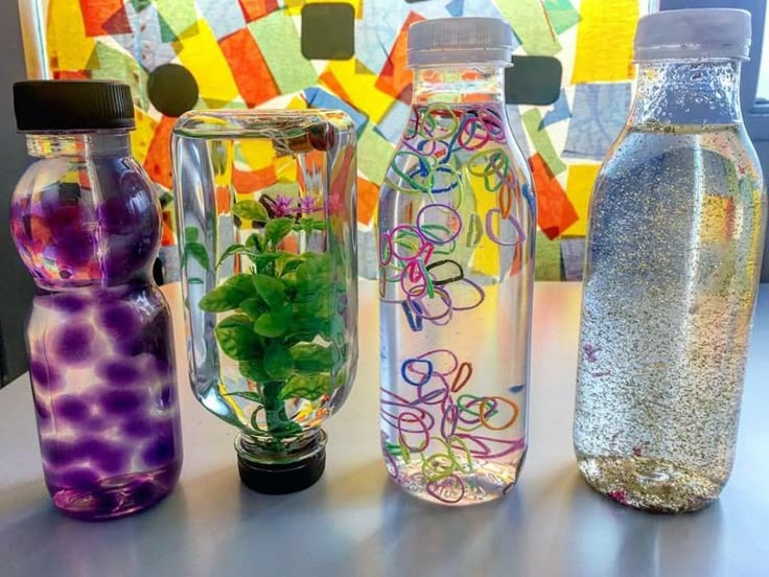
How wide is the purple water bead bottle at (95, 303) from the gripper's point of view? Roughly is fine. Answer in a sentence.
In reality, the purple water bead bottle at (95, 303) is 47 mm wide.
Give me the width of the glitter bottle at (670, 273), please. Roughly is fine. Answer in a sentence.
For the glitter bottle at (670, 273), the width is 62 mm.
Distance from the black plastic lid at (72, 106) to the glitter bottle at (670, 273)? Roughly is fine. Answer in a sentence.
The segment joining the glitter bottle at (670, 273) and the black plastic lid at (72, 106) has a length of 215 mm.
